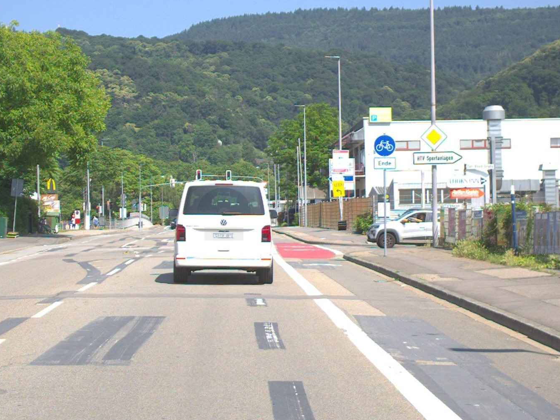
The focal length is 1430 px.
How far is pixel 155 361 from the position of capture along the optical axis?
1395 centimetres

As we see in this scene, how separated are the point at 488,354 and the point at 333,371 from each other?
2539 mm

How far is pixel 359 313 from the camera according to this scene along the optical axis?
20.1 meters

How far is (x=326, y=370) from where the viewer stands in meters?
13.6

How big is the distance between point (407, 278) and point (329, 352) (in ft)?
47.7

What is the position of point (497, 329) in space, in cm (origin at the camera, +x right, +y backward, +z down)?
(274, -1816, 150)

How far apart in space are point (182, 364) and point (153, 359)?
0.50m

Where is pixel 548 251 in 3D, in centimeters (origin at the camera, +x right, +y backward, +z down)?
(574, -3090, 88)

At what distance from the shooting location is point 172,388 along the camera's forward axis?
1218 cm

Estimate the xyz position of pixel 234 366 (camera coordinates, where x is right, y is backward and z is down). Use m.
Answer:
(-0.43, -13.70, 1.49)

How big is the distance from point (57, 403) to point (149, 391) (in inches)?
37.8

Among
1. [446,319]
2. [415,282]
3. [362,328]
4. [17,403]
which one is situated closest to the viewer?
[17,403]

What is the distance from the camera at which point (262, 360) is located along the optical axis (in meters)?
14.1

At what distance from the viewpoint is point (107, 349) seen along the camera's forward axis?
15207 millimetres

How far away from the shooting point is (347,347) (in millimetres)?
15630

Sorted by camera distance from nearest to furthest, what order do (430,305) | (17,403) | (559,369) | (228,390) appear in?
1. (17,403)
2. (228,390)
3. (559,369)
4. (430,305)

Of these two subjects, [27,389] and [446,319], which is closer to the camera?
[27,389]

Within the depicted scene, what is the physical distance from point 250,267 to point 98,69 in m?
51.7

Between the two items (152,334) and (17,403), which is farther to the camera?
(152,334)

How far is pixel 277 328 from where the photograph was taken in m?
17.7

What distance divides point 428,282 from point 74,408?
16139 millimetres

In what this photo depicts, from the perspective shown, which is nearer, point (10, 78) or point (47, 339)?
point (47, 339)

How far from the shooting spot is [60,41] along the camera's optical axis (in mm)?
77427
